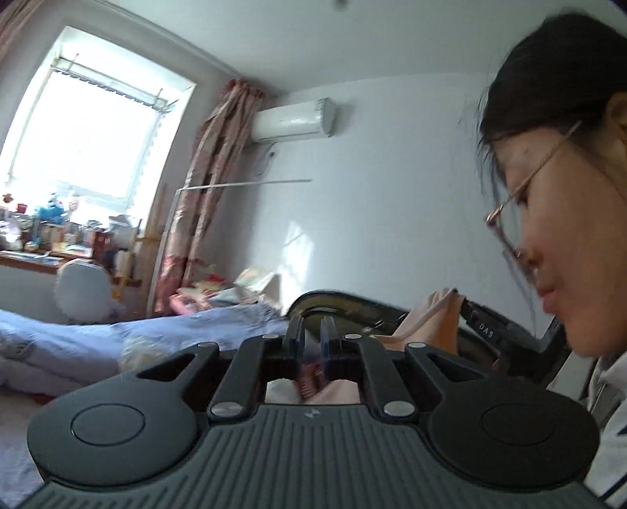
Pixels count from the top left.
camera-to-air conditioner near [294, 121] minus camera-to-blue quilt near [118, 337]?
4.0 ft

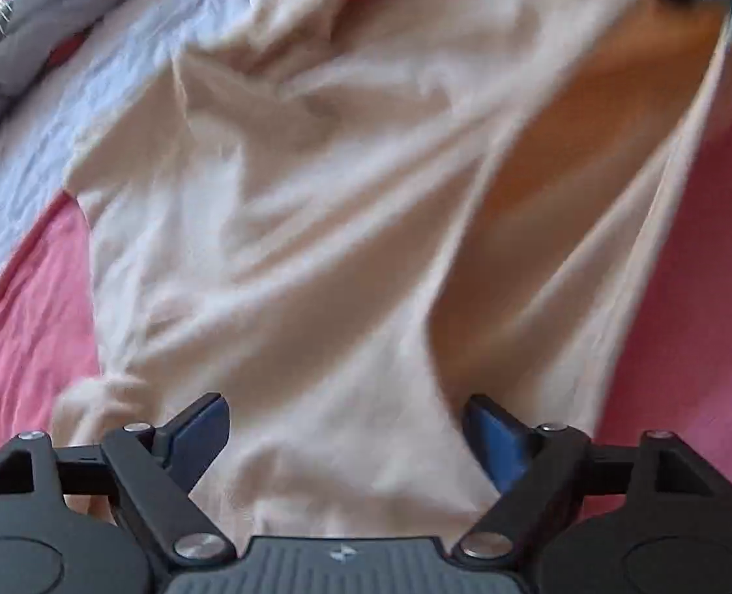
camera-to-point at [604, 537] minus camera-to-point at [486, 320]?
-0.3 ft

